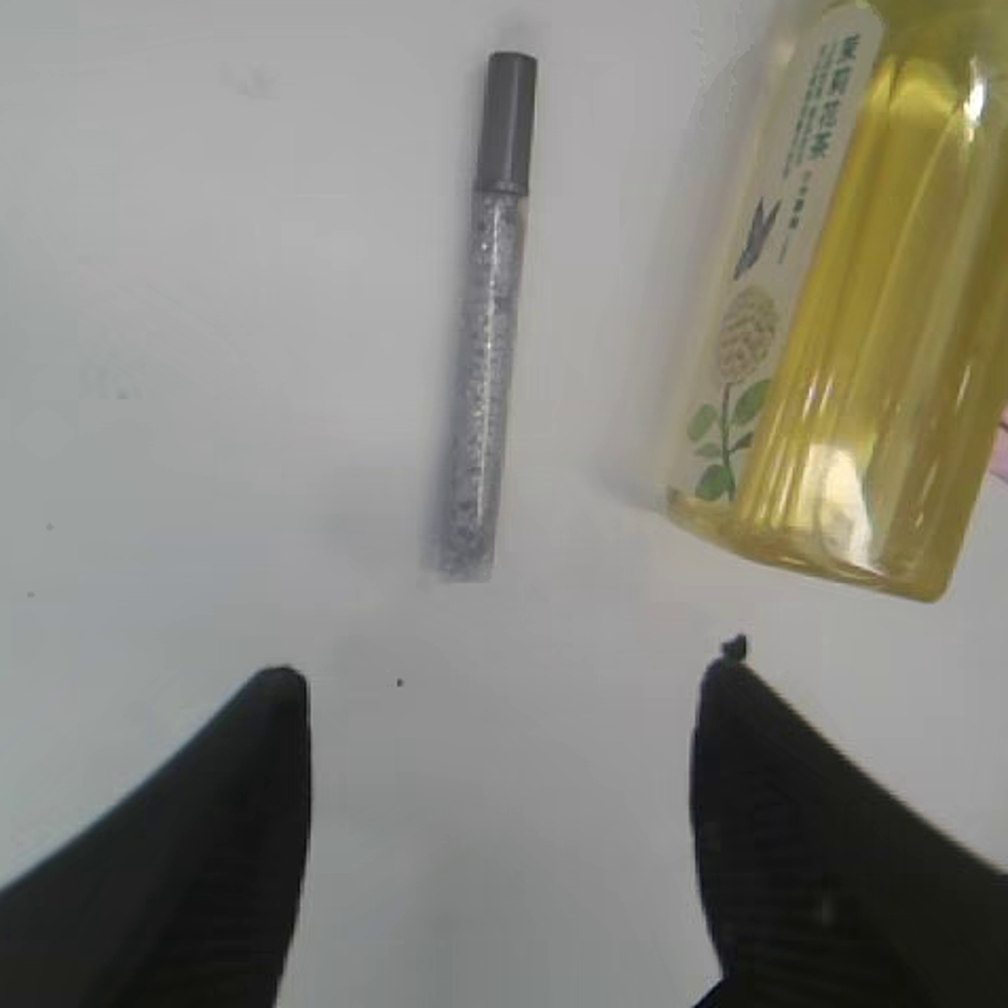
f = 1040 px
Question: What depth would a depth sensor at the camera report for the silver glue pen at (x=510, y=100)?
Answer: about 25 centimetres

Question: Actual length of the silver glue pen at (x=510, y=100), please.
Answer: about 13 centimetres

Question: What's the camera depth reading for the bottle at (x=932, y=119)?
Answer: about 22 centimetres

